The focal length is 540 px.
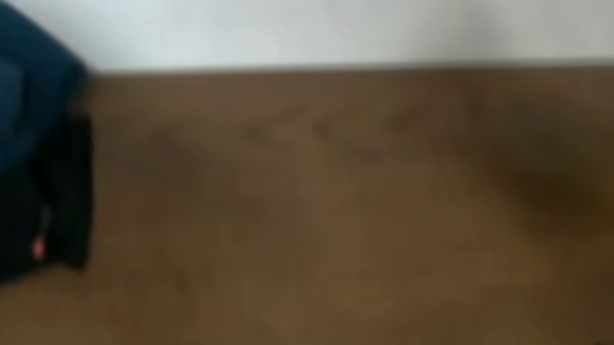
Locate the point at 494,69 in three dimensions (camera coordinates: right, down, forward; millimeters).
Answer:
(298, -163, 845)

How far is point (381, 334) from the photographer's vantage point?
1.907ft

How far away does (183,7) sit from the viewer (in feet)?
2.018

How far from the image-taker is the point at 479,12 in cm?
74.1

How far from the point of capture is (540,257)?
681 millimetres

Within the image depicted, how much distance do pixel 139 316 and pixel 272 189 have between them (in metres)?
0.208

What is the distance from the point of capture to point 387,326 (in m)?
0.587

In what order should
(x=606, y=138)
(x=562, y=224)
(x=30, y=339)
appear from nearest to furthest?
(x=30, y=339) → (x=562, y=224) → (x=606, y=138)

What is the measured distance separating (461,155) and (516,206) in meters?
0.100

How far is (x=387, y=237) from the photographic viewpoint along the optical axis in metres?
0.646

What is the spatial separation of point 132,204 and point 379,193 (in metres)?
0.296

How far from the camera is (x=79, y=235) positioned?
54.0 centimetres

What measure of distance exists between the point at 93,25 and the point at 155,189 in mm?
197

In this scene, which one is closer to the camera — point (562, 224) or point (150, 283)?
point (150, 283)

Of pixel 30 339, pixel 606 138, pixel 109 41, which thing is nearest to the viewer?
pixel 30 339

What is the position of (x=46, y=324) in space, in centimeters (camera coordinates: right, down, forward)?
(-25.1, 14.7, 51.4)

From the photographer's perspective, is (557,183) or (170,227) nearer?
(170,227)

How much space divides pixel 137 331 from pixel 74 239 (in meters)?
0.111

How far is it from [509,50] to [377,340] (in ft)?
1.680

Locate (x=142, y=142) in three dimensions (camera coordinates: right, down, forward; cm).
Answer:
(-19.5, -3.6, 64.0)

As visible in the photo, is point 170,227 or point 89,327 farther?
point 170,227

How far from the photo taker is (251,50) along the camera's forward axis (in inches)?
27.67

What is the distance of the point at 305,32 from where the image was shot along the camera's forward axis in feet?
2.279
